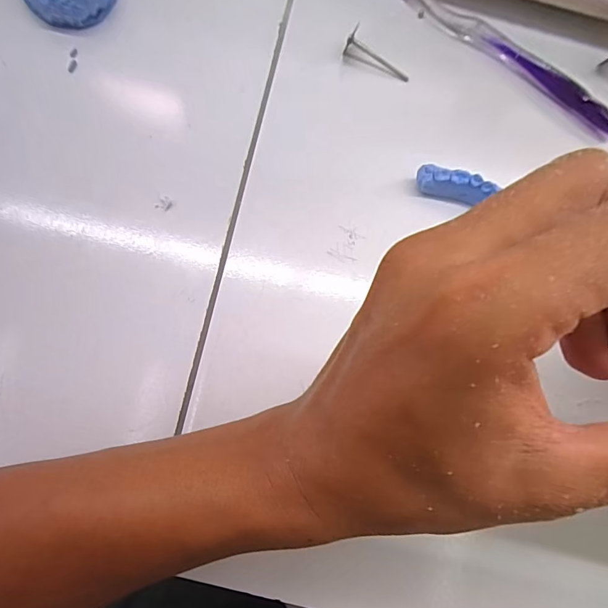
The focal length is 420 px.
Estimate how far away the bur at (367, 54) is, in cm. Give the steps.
Edge pixels: (354, 27), (407, 82)
Real size ≈ 4.8 cm
Size in the image = √((407 − 354)² + (82 − 27)²) = 76 px
Distance from the camera = focal length × real size ÷ size in the image = 420 × 4.8 ÷ 76 = 26.5 cm
